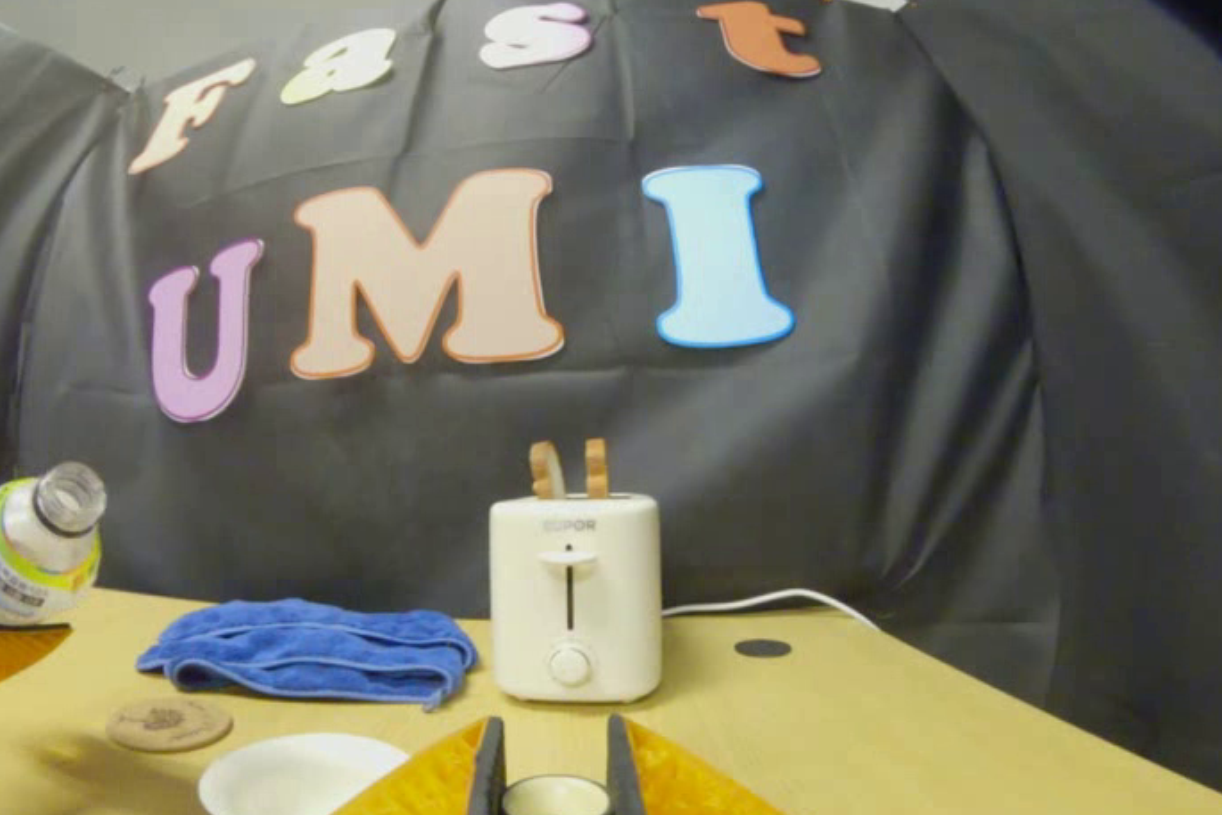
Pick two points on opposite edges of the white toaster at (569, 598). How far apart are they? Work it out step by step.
True size ≈ 13.6 cm
Endpoints: (491, 598), (660, 598)
Size in pixels = 660 - 491 = 169 px
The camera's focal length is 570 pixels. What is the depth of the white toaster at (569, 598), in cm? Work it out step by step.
Depth = focal length × true size / size in pixels = 570 × 13.6 / 169 = 45.9 cm
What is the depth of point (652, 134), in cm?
77.9
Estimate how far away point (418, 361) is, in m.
0.823
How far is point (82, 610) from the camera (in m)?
0.640
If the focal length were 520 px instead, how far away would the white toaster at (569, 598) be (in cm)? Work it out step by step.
Depth = focal length × true size / size in pixels = 520 × 13.6 / 169 = 41.8 cm
